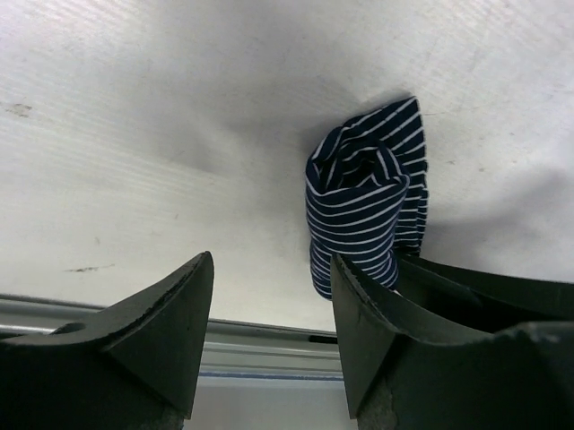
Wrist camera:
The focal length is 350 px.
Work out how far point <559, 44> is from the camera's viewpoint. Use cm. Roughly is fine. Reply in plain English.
I'd say 16 cm.

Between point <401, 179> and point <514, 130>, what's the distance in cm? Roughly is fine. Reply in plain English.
Looks like 8 cm.

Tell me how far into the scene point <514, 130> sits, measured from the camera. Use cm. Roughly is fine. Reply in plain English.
It's roughly 19 cm from the lens.

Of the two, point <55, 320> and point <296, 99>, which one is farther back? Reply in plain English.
point <55, 320>

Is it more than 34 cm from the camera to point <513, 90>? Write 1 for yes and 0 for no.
0

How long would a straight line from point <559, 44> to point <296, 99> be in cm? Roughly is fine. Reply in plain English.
It comes to 12 cm.

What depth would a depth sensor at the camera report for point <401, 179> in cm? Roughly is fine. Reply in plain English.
Roughly 16 cm from the viewpoint.

